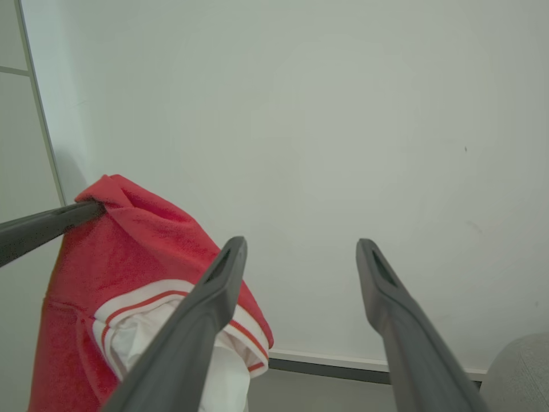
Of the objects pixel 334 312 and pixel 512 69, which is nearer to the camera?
pixel 512 69

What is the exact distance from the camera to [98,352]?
18.6cm

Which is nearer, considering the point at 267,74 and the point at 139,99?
the point at 267,74

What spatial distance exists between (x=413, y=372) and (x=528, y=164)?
629mm

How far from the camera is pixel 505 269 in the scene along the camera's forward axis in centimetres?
52.7

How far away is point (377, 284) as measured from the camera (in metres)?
0.081

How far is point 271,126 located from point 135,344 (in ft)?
1.867

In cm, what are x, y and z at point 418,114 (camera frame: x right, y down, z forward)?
(28.5, -18.2, 54.3)

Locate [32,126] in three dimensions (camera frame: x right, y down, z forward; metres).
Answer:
(-0.638, -0.208, 0.803)

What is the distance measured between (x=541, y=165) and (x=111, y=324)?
2.255 ft

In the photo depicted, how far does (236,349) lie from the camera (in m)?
0.185

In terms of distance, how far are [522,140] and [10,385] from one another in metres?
1.242

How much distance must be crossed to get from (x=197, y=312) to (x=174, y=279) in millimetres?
140

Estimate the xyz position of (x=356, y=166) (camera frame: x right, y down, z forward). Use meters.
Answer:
(0.181, -0.087, 0.612)

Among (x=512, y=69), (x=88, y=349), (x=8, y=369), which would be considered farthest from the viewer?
(x=8, y=369)

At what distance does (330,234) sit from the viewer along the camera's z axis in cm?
66.7

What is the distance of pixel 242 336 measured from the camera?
18.5 cm

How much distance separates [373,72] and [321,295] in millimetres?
527

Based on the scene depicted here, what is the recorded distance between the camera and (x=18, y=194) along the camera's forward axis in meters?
0.748

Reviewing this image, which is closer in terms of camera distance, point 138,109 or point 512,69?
point 512,69

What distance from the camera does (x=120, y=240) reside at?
20.7cm

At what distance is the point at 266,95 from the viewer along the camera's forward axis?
659 mm

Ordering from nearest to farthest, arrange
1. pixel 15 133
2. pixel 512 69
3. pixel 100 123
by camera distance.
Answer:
pixel 512 69
pixel 15 133
pixel 100 123
